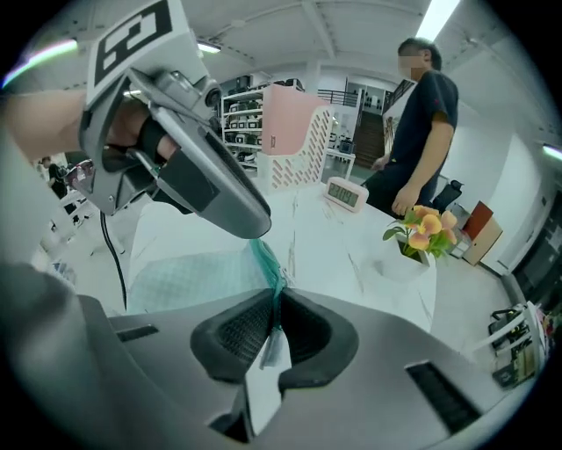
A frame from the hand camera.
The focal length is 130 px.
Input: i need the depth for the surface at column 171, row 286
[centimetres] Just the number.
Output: 16.2
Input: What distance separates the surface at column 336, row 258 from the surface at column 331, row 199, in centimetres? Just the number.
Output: 25.6
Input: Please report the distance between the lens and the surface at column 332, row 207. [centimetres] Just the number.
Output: 40.1
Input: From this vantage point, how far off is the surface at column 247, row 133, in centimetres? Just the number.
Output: 287.2
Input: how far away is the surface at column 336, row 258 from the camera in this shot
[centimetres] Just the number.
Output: 24.0
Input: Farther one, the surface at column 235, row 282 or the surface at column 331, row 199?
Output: surface at column 331, row 199
